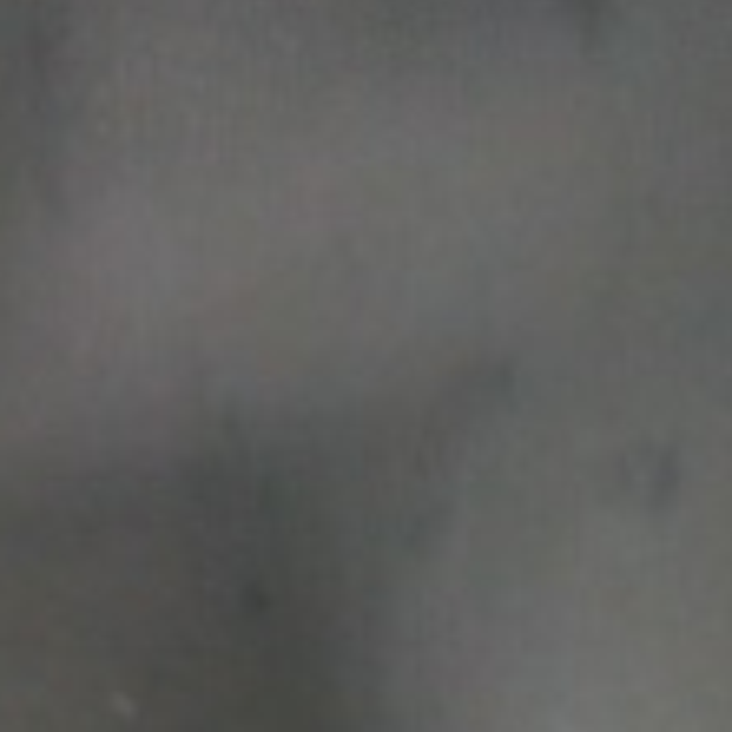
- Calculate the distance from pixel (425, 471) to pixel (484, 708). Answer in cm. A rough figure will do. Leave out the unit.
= 2
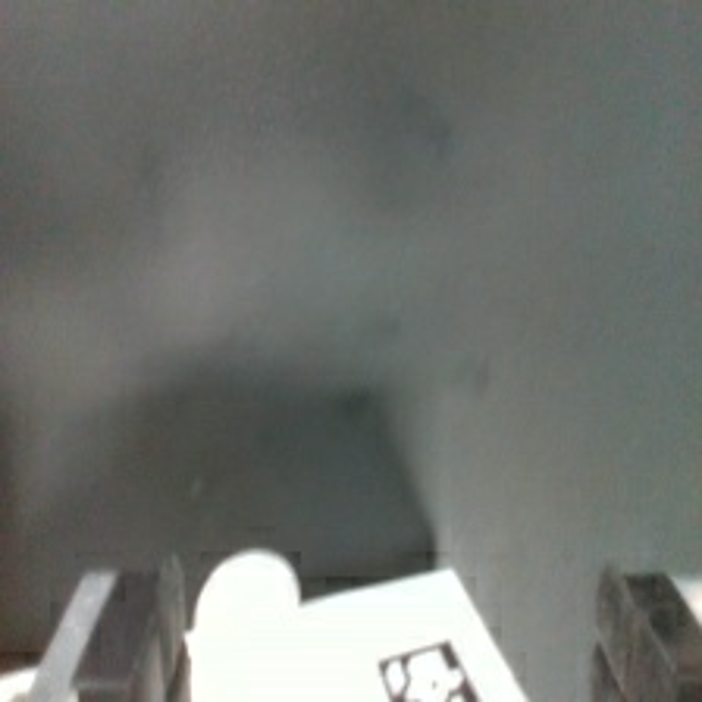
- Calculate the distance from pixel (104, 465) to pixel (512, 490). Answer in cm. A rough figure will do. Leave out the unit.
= 11
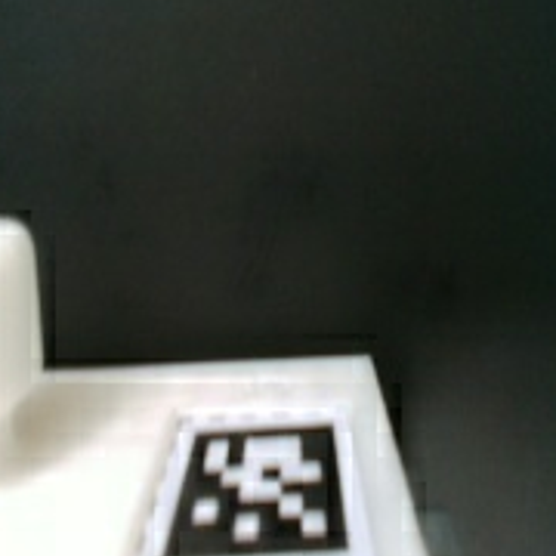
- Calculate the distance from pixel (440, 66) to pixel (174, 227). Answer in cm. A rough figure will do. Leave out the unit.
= 5
